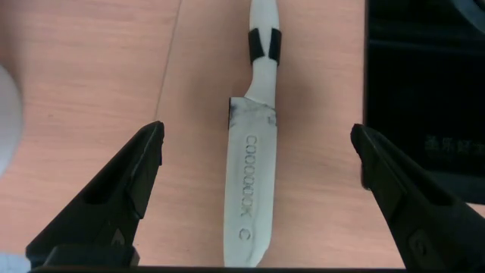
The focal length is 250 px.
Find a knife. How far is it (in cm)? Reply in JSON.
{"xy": [251, 149], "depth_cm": 19.8}
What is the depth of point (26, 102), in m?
0.239
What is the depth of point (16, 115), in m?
0.231
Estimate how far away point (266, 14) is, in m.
0.233
